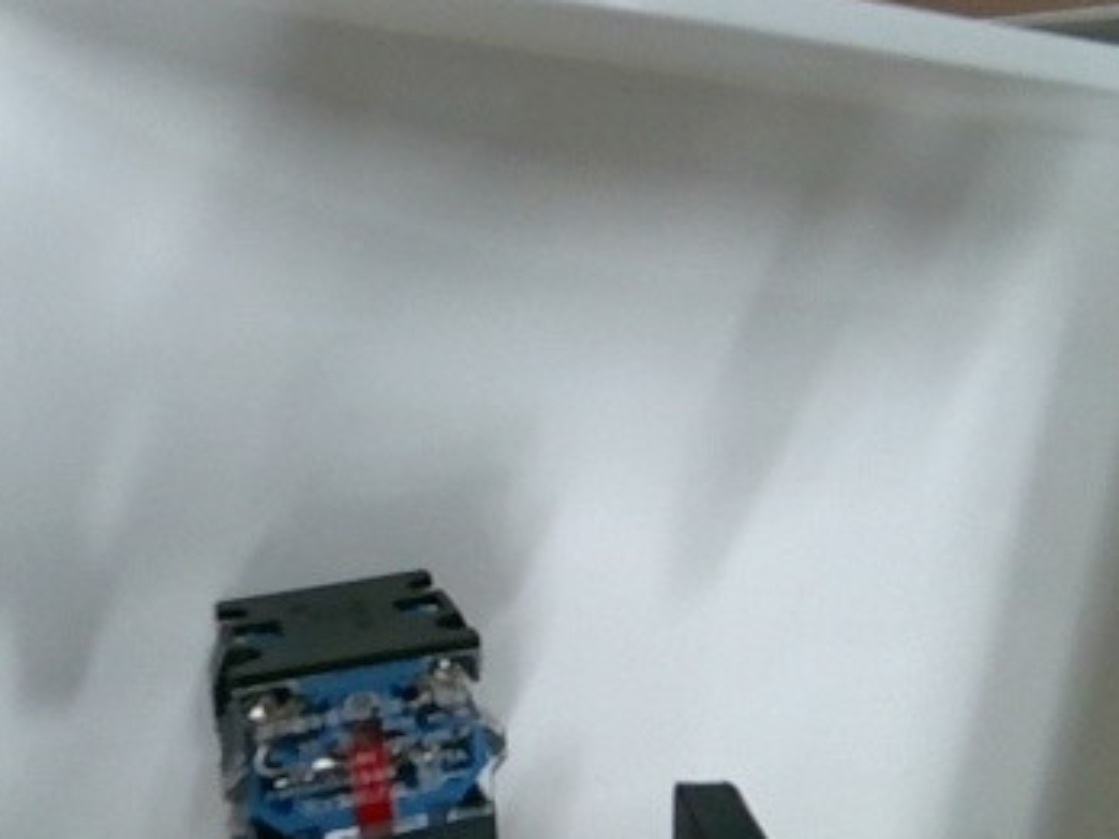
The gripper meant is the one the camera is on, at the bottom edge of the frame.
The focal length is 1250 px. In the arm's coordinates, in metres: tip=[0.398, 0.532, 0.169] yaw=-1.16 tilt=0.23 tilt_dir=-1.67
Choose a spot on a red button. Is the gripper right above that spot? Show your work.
Red button: pixel (361, 818)
Spot straight below the gripper: (314, 811)
Error right in the picture ~ 0.006 m
Error up in the picture ~ 0.001 m
Picture right, in the arm's axes = (cos(yaw), sin(yaw)) = (cos(-1.16), sin(-1.16)) = (0.399, -0.917)
Picture up, in the arm's axes = (-sin(yaw), cos(yaw)) = (0.917, 0.399)
Move = error right * picture right + error up * picture up = 0.006 * (0.399, -0.917) + 0.001 * (0.917, 0.399) = (0.003, -0.005) m
New position = tip + move = (0.398, 0.532) + (0.003, -0.005) = (0.401, 0.527) m
Length of the move = sqrt(0.003**2 + (-0.005)**2) = 0.006 m
Lined up (within 0.02 m)? 0.006 < 0.02, so yes
